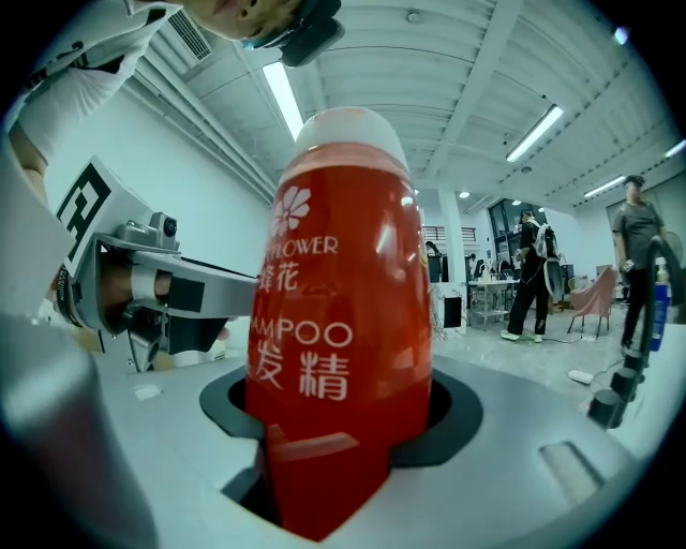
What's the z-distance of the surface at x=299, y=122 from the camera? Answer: 134.0 cm
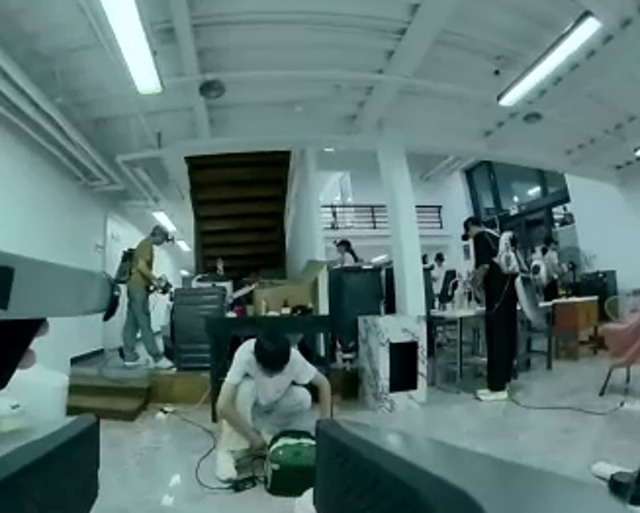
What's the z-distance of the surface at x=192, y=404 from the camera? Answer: 232.2 cm
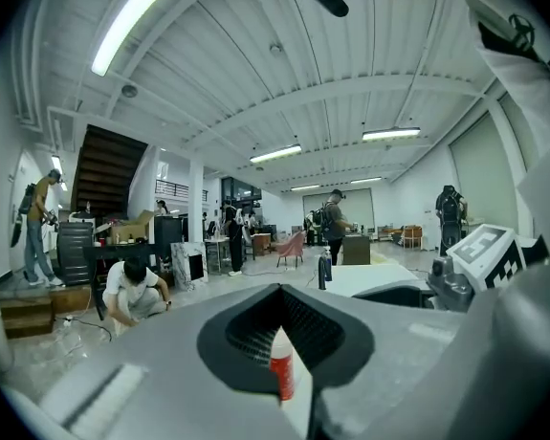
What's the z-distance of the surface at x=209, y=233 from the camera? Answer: 338.7 cm
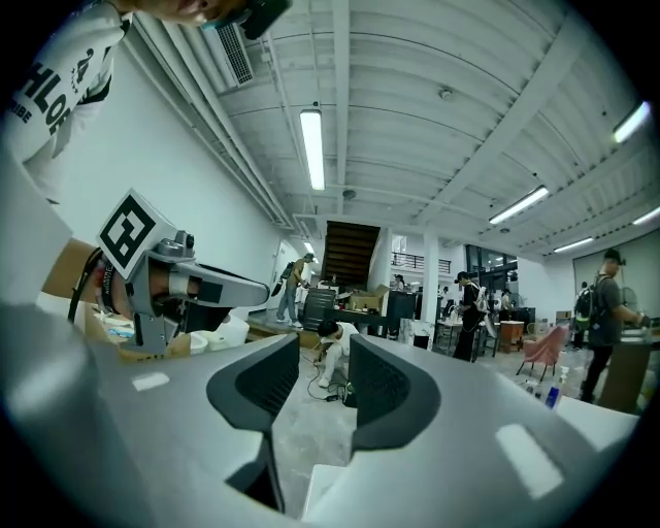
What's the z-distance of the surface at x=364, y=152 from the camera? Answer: 170.9 cm
